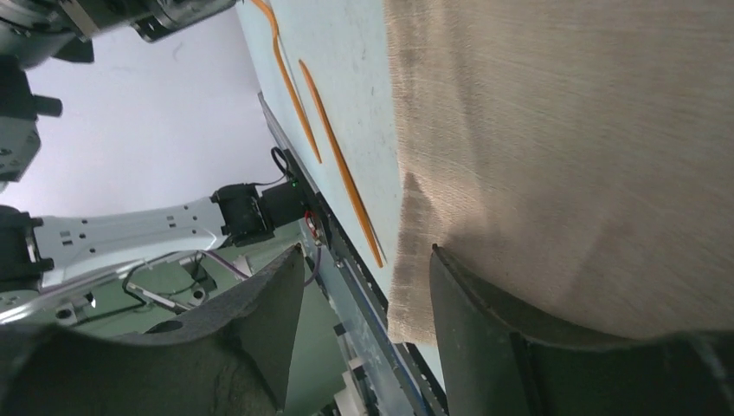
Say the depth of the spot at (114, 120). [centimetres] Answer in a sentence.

The camera is 69.0 cm from the spot at (114, 120).

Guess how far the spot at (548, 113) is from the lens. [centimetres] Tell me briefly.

About 8.6 cm from the camera.

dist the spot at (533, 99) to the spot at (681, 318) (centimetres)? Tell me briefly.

Straight line: 5.5 cm.

